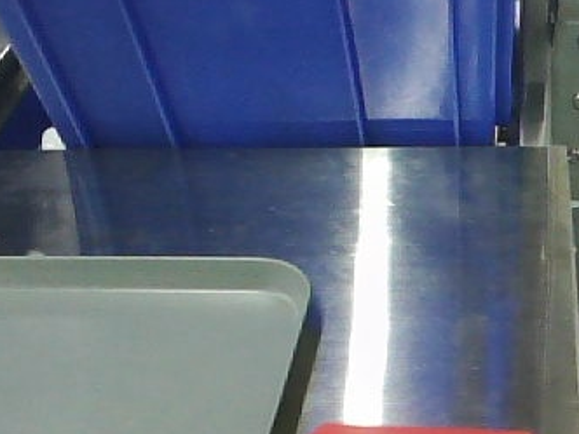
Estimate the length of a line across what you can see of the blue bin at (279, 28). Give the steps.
Physical span: about 31.4 cm
Opposite edges: (6, 28), (515, 28)
Span in pixels = 515 - 6 = 509 px
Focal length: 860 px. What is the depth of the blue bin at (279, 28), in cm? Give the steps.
Depth = focal length * physical span / span in pixels = 860 * 31.4 / 509 = 53.1 cm
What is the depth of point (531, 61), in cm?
65.8
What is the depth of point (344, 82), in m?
0.55
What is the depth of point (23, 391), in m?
0.41
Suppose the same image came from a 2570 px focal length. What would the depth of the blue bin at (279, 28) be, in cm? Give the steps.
Depth = focal length * physical span / span in pixels = 2570 * 31.4 / 509 = 158.5 cm
